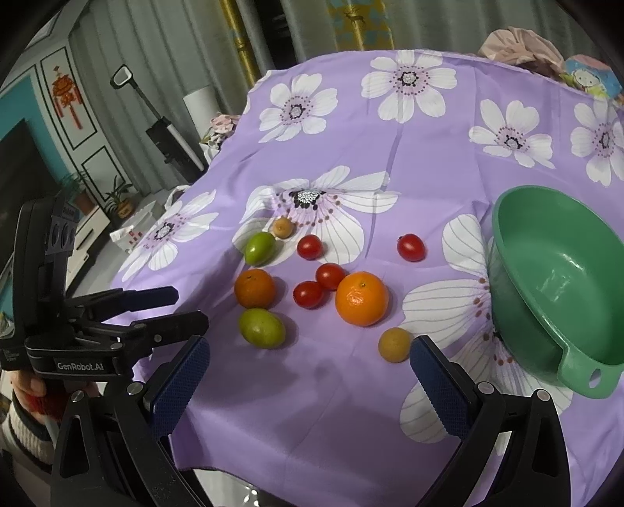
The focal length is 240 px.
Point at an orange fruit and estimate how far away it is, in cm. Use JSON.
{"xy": [360, 295], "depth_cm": 18.6}
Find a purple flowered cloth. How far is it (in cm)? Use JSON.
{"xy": [369, 148], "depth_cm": 43.2}
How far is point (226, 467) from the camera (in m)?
0.132
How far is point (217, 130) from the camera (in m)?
0.699
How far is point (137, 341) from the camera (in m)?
0.099
